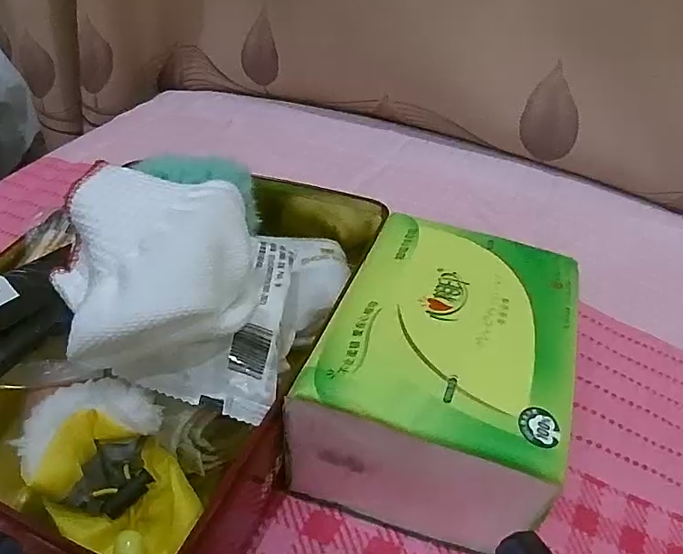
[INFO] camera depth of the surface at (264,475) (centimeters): 18.9
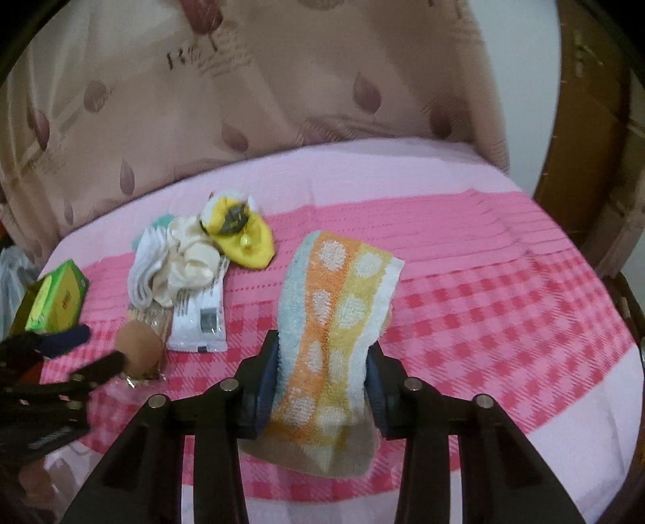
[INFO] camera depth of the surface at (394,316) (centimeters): 18.2
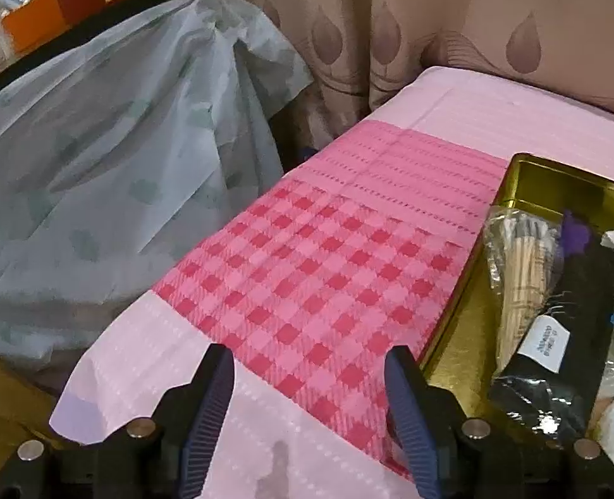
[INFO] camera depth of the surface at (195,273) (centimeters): 29.9
